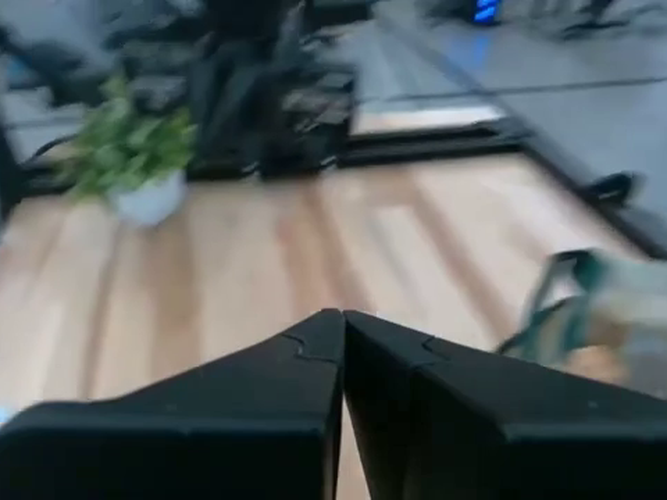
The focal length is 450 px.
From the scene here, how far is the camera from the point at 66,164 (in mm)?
475

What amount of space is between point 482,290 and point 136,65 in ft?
1.264

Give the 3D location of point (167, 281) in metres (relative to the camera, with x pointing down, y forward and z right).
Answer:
(0.033, 0.466, -0.176)

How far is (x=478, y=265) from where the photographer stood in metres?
0.513

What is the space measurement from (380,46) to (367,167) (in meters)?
4.055

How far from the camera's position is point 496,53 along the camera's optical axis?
13.839 feet

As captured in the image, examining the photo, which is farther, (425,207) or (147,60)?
(425,207)

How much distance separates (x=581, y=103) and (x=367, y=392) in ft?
13.012

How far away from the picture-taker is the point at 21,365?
0.374 m

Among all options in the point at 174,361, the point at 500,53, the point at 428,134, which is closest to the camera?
the point at 174,361

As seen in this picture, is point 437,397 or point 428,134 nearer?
point 437,397

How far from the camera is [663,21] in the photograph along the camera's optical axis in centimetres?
462.3

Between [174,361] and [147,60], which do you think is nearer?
[147,60]

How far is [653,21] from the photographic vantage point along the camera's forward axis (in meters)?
4.554

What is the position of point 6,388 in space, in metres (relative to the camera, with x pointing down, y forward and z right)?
(0.117, 0.356, -0.276)

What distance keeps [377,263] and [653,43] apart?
539.5 centimetres

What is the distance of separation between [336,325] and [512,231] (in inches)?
20.64

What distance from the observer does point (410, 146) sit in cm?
70.2

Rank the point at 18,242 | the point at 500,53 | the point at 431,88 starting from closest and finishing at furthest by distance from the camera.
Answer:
the point at 18,242
the point at 431,88
the point at 500,53

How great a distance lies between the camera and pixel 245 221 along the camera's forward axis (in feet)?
1.819

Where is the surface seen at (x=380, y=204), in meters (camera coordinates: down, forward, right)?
(-0.059, 0.598, 0.060)

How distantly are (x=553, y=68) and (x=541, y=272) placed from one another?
13.571 ft

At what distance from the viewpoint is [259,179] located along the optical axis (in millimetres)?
631
